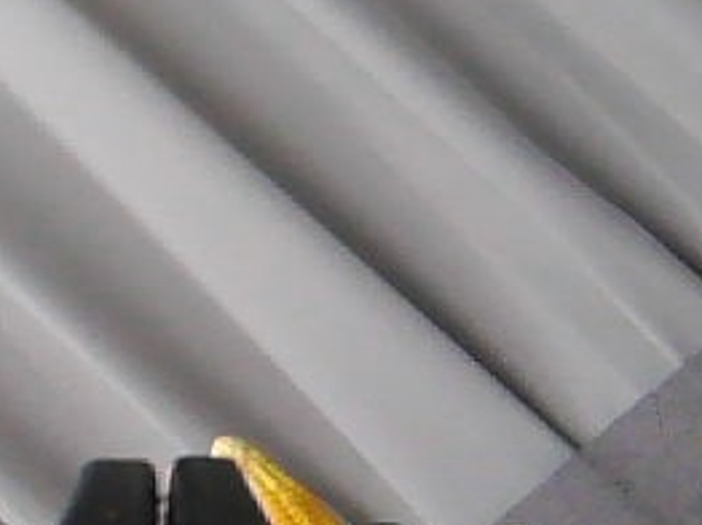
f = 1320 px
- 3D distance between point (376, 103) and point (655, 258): 0.180 metres
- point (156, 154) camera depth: 0.798 metres
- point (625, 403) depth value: 0.803 metres
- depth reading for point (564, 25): 0.769 metres
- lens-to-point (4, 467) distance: 0.875 metres
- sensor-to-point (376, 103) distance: 0.793 metres
